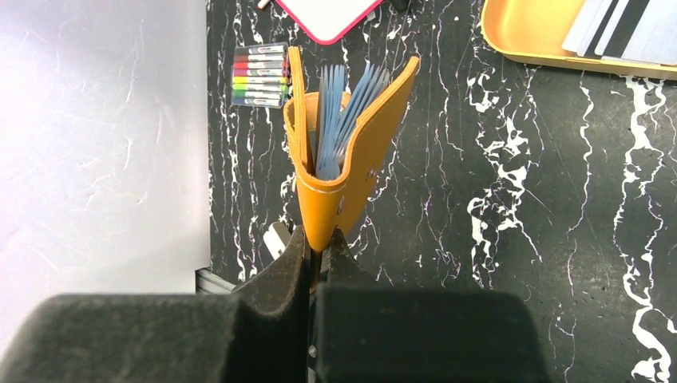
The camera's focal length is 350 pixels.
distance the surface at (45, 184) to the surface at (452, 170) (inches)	26
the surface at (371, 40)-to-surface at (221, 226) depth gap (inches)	11
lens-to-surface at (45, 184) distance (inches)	23
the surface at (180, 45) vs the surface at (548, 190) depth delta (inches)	15
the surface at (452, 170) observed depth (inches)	16
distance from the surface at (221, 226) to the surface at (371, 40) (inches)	19
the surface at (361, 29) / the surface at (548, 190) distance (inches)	12
